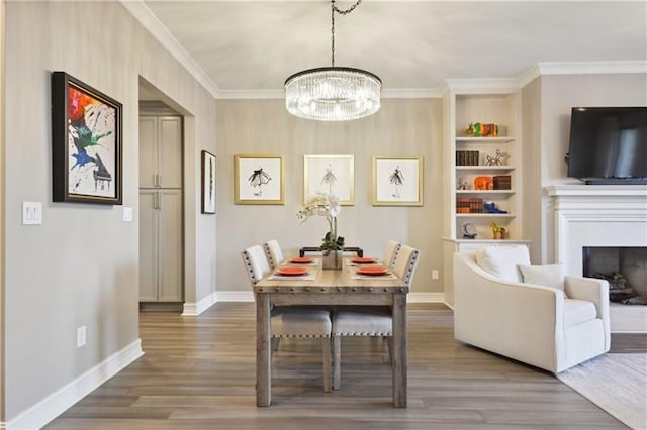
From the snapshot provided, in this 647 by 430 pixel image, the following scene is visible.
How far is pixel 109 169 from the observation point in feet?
8.50

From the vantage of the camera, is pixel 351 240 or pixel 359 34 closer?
pixel 359 34

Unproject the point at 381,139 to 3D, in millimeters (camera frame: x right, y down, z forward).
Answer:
(752, -974, 4996)

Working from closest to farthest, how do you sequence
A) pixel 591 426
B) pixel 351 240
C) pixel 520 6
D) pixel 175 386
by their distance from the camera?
pixel 591 426 < pixel 175 386 < pixel 520 6 < pixel 351 240

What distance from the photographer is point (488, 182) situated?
4.84m

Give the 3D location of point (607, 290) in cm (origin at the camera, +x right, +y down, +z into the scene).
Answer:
(226, 60, 308)

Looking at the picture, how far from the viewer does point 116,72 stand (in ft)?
8.97

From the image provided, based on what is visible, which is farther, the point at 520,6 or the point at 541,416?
the point at 520,6

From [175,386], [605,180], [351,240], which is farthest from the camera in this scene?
[351,240]

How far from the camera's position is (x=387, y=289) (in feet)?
7.25

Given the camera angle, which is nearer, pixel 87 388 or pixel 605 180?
pixel 87 388

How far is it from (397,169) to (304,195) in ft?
4.09

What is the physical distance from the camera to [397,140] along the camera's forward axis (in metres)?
5.00

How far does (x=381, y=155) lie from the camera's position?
498cm

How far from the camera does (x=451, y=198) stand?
468 cm

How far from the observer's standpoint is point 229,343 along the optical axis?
338 centimetres

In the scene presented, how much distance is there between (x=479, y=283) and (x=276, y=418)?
195 centimetres

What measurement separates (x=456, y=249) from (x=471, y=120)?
1.75 meters

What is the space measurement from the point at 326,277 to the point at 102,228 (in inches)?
59.9

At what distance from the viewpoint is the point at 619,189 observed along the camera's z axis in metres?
3.91

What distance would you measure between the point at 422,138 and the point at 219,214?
281cm

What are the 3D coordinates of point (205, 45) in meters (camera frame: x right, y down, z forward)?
(-1.12, -1.61, 3.68)

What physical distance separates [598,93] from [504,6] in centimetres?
197
